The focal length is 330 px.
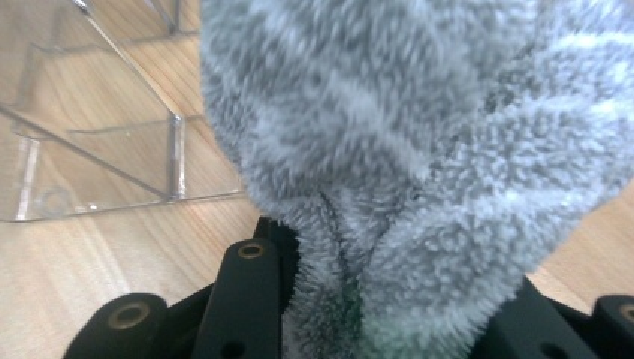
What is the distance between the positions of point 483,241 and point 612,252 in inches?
5.49

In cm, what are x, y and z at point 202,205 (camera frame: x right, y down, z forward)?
(-5.6, 1.3, 15.9)

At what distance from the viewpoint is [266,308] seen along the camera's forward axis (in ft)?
0.188

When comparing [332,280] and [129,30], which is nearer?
[332,280]

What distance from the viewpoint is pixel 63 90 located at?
0.185 m

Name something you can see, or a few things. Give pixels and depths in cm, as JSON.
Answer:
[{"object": "organizer", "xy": [96, 150], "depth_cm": 17.2}, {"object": "sock", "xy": [374, 135], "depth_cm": 6.2}]

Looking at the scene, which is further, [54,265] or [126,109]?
[126,109]

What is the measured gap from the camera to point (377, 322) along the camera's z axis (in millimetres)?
66

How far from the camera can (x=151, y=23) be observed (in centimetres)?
19.7

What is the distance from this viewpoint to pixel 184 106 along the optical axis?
0.178 meters

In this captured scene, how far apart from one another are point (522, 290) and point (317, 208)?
0.043 meters

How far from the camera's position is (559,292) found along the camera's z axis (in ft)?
0.460

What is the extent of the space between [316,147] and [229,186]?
4.10 inches

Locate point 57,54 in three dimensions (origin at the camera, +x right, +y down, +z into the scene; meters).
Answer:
(-0.155, -0.074, 0.193)

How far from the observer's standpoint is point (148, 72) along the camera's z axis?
18.6 centimetres

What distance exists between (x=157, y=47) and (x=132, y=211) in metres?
0.099

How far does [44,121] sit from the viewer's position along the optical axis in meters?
0.179

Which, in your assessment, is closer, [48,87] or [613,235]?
[613,235]
